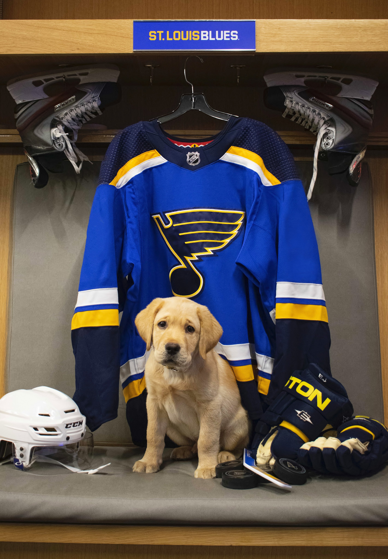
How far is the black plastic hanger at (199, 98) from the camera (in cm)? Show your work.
Edges: (157, 117), (237, 117)
Real span ~ 27.9 cm
Apparent span = 237 - 157 = 80 px
Focal length ~ 420 px
Depth = focal length * real span / apparent span = 420 * 27.9 / 80 = 146.5 cm
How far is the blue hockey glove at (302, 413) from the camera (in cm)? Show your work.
Edges: (252, 454), (341, 384)
Real span ~ 33.0 cm
Apparent span = sqrt((341 - 252)**2 + (454 - 384)**2) = 113 px
Depth = focal length * real span / apparent span = 420 * 33.0 / 113 = 122.7 cm
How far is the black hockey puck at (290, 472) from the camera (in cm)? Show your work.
Edges: (273, 464), (306, 478)
Real span ~ 9.2 cm
Apparent span = sqrt((306 - 273)**2 + (478 - 464)**2) = 36 px
Depth = focal length * real span / apparent span = 420 * 9.2 / 36 = 107.3 cm
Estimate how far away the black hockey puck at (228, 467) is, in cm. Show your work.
Edges: (215, 472), (242, 463)
Real span ~ 7.7 cm
Apparent span = sqrt((242 - 215)**2 + (472 - 463)**2) = 28 px
Depth = focal length * real span / apparent span = 420 * 7.7 / 28 = 115.5 cm
